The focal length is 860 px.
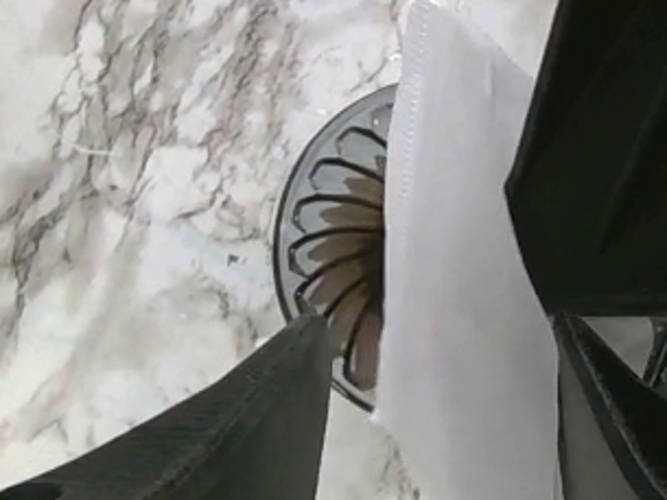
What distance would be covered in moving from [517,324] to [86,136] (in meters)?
0.37

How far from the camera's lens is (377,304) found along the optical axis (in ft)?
0.98

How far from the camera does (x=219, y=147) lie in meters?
0.47

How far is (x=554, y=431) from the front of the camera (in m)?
0.15

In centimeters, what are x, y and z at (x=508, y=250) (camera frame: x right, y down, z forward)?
(3.3, 0.0, 15.9)

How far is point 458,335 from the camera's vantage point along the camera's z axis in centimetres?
16.6

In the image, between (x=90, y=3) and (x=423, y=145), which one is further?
(x=90, y=3)

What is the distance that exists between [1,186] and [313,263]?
26.7 centimetres

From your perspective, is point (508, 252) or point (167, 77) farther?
point (167, 77)

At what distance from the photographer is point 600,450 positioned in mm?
92

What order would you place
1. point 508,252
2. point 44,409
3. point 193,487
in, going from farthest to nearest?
1. point 44,409
2. point 508,252
3. point 193,487

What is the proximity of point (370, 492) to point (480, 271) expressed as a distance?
0.31 m

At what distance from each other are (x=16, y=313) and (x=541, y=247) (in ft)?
1.24

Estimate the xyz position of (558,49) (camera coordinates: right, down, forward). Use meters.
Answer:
(0.035, -0.032, 0.130)

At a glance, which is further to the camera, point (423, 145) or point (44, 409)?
point (44, 409)

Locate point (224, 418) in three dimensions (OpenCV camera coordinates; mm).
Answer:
(-12, 19, 101)

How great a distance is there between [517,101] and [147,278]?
334 mm

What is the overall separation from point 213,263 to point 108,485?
387mm

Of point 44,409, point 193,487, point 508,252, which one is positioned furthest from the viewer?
point 44,409

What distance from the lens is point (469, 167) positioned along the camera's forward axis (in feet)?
0.53

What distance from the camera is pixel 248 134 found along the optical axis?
47.4 cm

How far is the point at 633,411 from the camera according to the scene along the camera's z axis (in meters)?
0.10

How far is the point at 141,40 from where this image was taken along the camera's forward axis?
48.4 cm
